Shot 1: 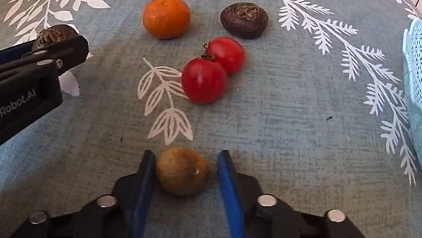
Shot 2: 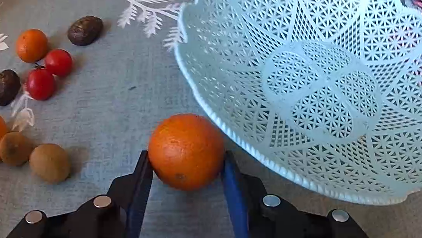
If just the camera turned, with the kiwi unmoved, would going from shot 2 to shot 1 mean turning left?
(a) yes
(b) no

(a) yes

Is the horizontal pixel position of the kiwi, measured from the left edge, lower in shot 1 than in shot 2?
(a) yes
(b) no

(b) no

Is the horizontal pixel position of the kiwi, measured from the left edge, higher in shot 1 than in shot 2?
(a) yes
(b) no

(a) yes

